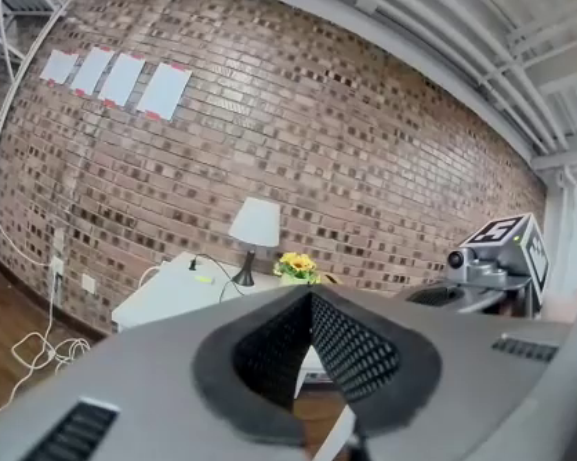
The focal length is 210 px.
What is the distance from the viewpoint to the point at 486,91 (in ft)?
3.944

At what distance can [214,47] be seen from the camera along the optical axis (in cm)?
82.8

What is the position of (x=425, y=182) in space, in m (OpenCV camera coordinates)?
(0.918, -0.283, 1.194)

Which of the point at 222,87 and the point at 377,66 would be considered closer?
the point at 222,87

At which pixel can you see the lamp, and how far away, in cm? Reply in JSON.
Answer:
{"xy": [254, 224], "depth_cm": 79.6}

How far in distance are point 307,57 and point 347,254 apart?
1.177m

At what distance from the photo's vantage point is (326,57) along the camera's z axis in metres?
0.940

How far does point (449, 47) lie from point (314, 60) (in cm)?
101.5

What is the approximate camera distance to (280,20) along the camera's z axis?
33.31 inches

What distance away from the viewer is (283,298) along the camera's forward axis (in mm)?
105

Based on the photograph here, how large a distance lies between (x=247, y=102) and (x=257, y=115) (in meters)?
0.086

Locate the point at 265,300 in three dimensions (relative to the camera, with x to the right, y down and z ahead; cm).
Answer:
(-1.1, 3.4, 10.1)

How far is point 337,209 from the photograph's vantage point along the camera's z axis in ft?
3.624

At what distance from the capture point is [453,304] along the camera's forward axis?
0.472 feet

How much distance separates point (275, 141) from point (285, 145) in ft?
0.179

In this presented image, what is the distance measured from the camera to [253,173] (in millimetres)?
995
